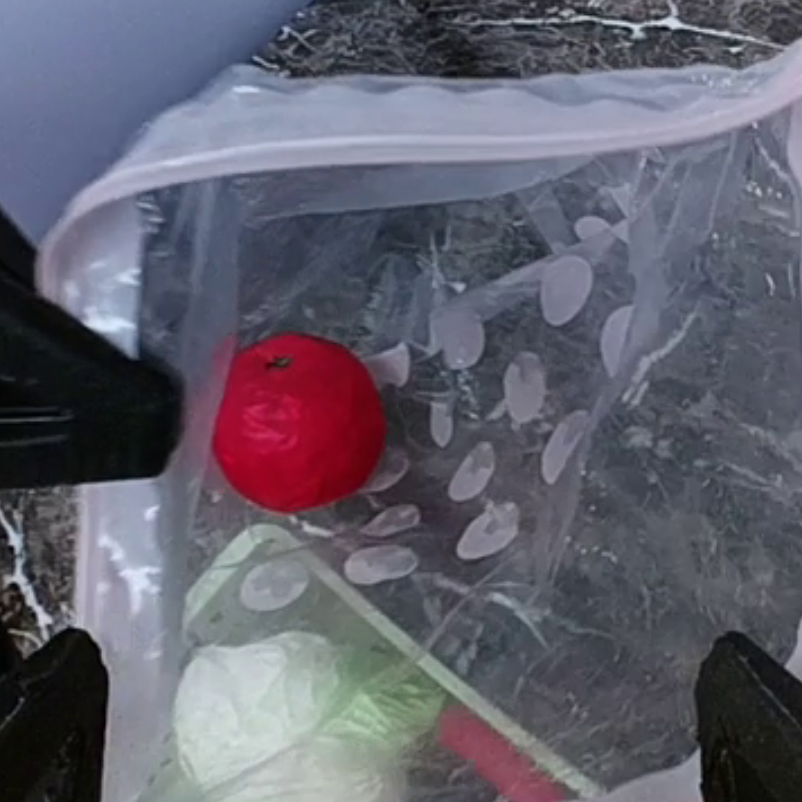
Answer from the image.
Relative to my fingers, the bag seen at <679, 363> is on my right.
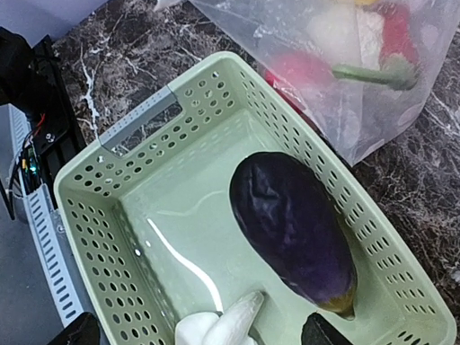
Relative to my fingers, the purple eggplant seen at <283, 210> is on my right.
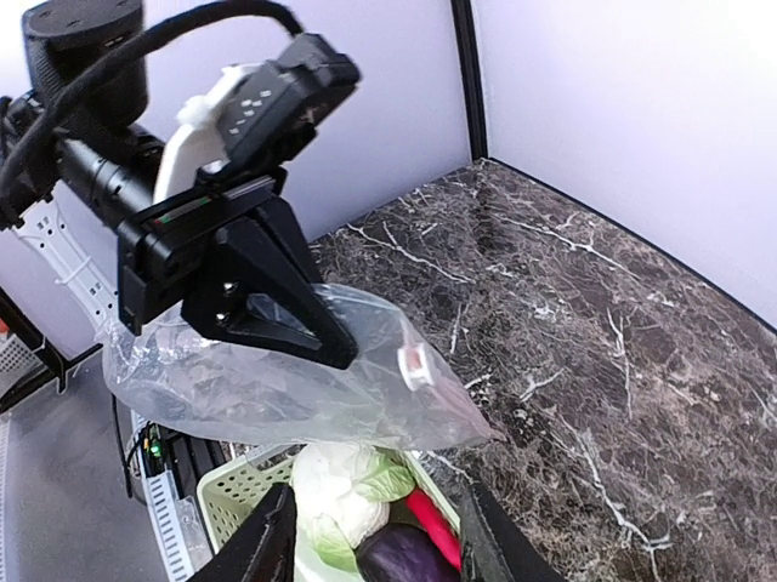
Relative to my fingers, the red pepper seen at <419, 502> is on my right.
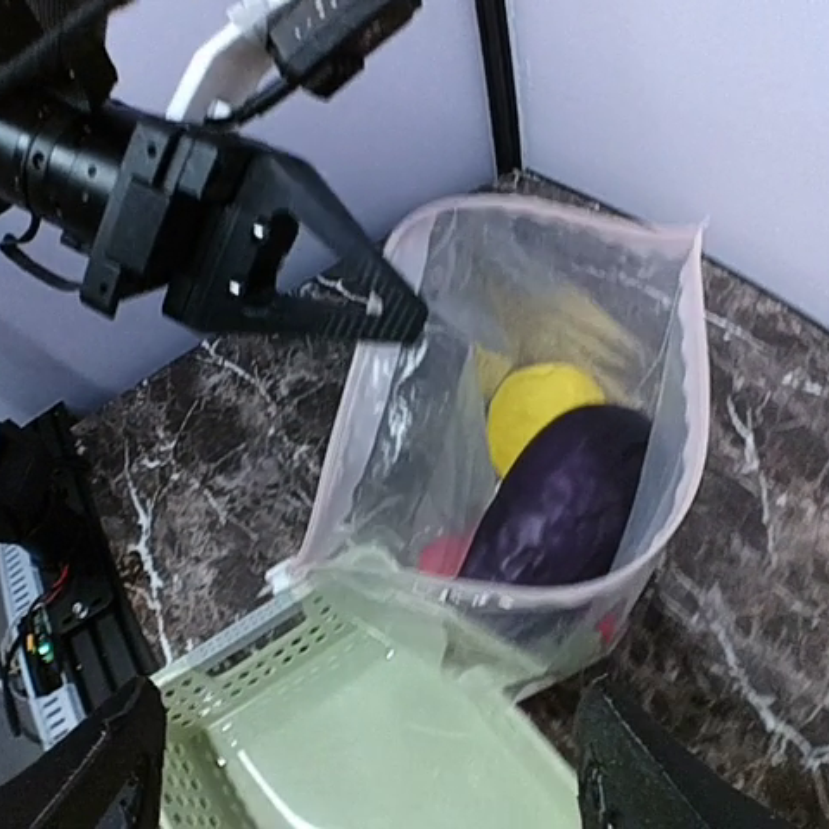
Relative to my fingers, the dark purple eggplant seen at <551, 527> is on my right.
